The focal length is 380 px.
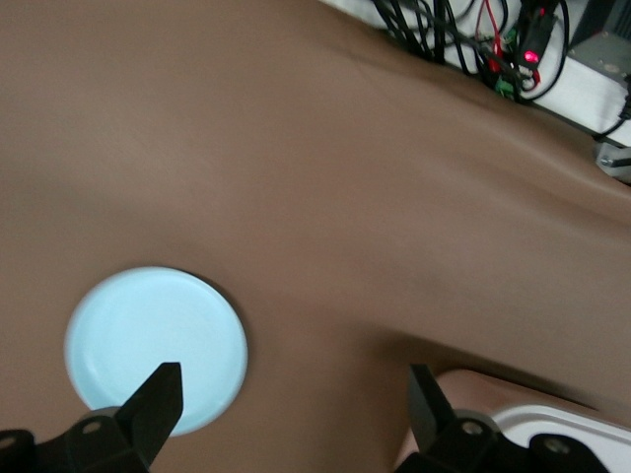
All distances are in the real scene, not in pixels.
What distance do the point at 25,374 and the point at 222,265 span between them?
0.807 feet

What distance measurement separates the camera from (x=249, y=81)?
41.5 centimetres

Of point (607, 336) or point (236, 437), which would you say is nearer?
point (236, 437)

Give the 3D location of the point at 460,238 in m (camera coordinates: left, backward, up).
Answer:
(-0.169, -0.453, 0.002)

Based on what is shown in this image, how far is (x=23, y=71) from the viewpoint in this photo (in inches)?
15.42

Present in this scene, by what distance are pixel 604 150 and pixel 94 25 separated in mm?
588

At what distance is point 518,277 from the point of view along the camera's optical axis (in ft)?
1.520

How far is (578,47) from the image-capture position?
43.1 cm

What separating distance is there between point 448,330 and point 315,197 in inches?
8.89

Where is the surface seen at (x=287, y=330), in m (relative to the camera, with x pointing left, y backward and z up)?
(0.036, -0.441, -0.104)

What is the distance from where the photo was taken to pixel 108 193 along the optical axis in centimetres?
40.9

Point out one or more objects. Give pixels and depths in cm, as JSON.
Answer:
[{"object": "blue plate", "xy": [157, 348], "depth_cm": 42.2}]

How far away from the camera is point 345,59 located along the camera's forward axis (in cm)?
42.3

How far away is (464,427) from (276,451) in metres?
0.410

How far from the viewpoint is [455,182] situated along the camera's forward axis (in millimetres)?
447

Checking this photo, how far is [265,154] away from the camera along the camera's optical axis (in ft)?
1.387

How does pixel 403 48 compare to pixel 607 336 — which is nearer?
pixel 403 48
